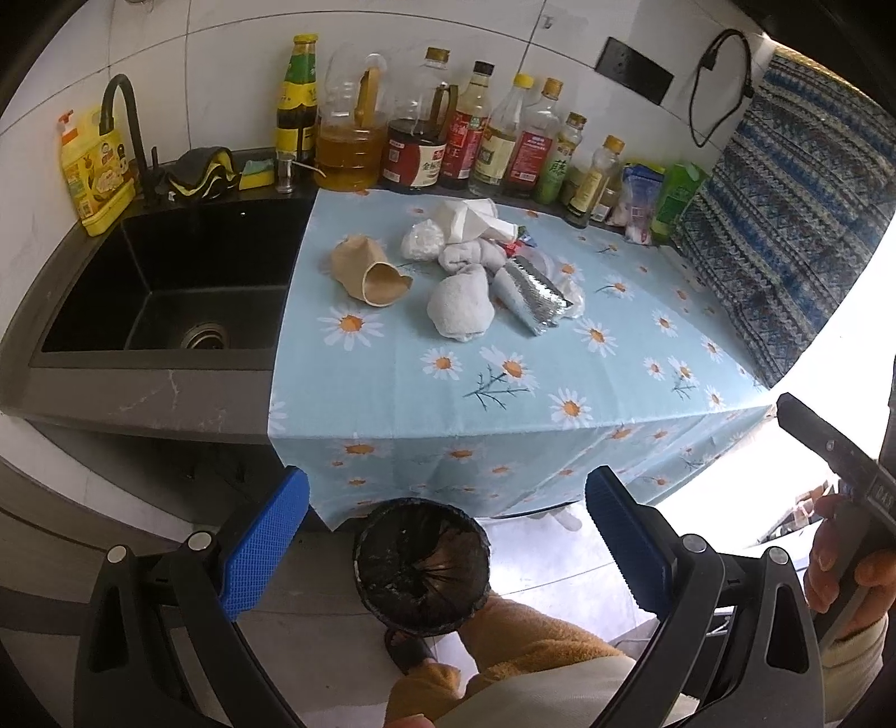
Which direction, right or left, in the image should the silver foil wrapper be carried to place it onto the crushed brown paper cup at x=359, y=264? left
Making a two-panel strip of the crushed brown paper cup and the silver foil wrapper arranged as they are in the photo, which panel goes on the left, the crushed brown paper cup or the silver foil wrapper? the crushed brown paper cup
